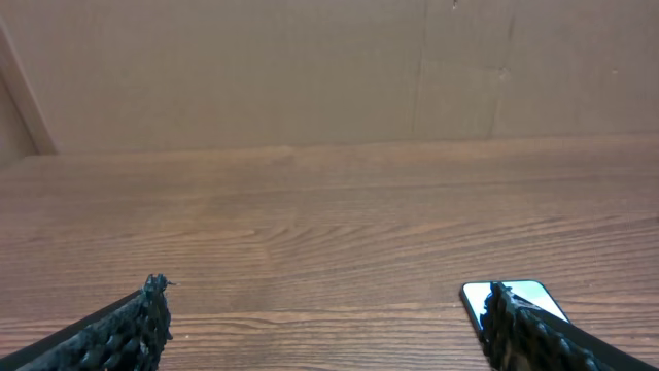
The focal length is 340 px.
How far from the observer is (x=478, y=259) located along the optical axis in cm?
35.2

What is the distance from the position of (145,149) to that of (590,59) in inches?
32.02

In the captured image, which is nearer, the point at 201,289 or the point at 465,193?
the point at 201,289

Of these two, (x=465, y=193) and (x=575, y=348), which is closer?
(x=575, y=348)

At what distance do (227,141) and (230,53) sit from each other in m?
0.16

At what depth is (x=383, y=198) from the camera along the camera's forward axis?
46.3cm

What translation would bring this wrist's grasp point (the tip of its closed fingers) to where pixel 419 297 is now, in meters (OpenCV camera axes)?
(0.084, 0.069, 0.214)

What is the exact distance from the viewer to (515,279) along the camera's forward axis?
323mm

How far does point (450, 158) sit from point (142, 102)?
1.791ft

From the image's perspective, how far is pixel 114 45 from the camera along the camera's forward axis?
0.54 m

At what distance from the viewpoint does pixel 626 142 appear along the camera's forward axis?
590 millimetres

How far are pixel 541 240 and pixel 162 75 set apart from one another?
24.13 inches

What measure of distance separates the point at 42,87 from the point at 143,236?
1.295 ft

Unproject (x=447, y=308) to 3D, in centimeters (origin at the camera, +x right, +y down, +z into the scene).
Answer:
(10.4, 10.9, 29.7)

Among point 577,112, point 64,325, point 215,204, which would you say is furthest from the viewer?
point 577,112

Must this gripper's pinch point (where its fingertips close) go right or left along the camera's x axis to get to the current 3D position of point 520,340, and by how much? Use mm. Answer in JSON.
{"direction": "right", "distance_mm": 46}

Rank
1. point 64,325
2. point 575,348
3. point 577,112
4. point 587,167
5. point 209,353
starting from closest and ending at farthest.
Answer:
point 575,348, point 209,353, point 64,325, point 587,167, point 577,112

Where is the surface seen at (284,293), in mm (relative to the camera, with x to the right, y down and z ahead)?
(-44, 103, 320)

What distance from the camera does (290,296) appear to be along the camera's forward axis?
31.6 centimetres

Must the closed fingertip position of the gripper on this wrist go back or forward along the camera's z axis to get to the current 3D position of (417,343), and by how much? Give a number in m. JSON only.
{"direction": "forward", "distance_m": 0.173}

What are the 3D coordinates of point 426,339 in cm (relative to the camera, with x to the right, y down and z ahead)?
(7.8, 12.5, 27.1)

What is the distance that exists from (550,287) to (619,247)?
0.12 meters

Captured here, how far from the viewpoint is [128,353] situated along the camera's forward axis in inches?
3.16

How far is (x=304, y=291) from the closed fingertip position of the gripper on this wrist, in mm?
238

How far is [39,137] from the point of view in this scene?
618 mm

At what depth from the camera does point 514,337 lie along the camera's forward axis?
8.1cm

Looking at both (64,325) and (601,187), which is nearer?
(64,325)
